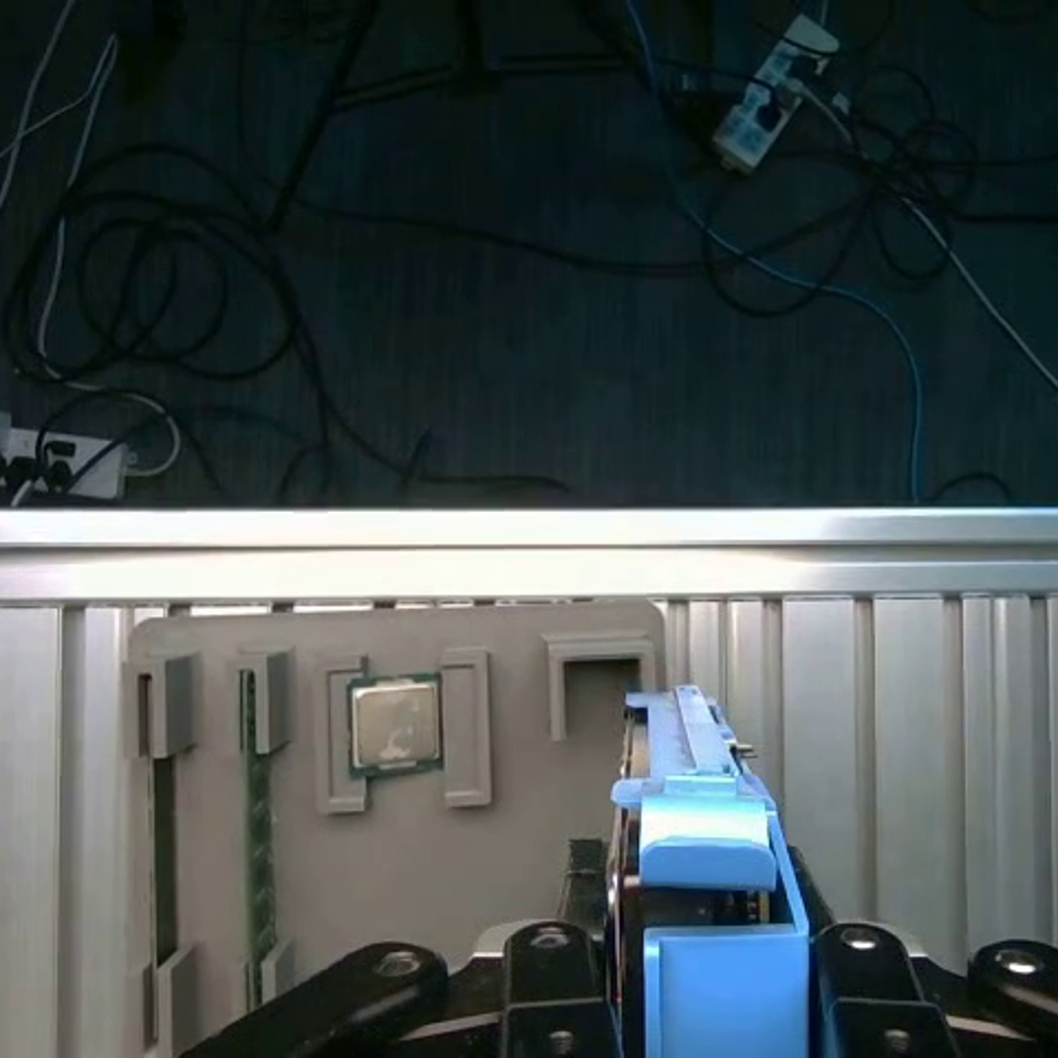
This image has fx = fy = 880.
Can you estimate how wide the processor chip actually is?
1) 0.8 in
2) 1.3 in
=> 2)
